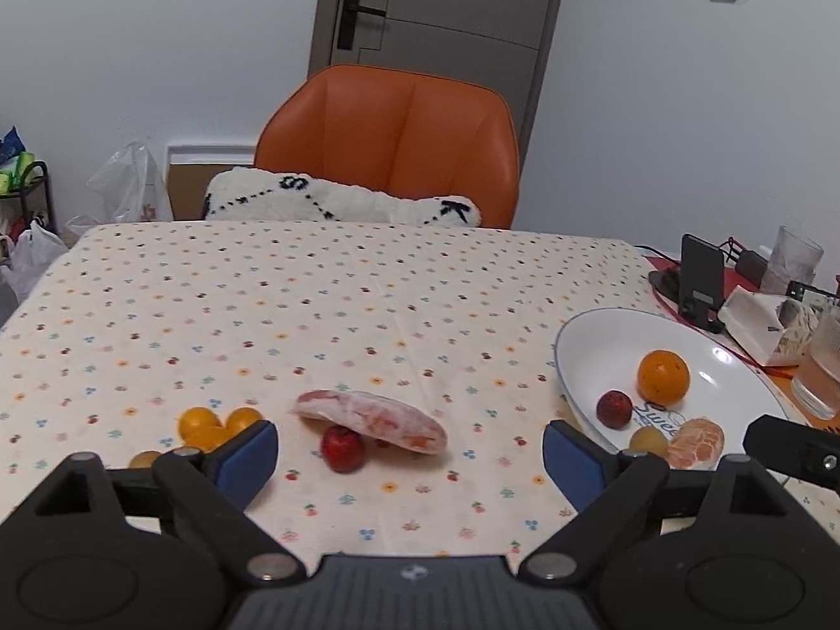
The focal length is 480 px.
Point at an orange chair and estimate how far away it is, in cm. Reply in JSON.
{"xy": [392, 143], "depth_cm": 84.3}
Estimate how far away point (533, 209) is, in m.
1.800
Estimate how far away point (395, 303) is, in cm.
40.6
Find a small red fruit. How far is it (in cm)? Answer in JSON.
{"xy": [342, 448], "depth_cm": 24.2}
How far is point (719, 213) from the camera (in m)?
0.961
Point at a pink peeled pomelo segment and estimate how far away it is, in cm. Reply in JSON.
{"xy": [370, 421], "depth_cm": 23.5}
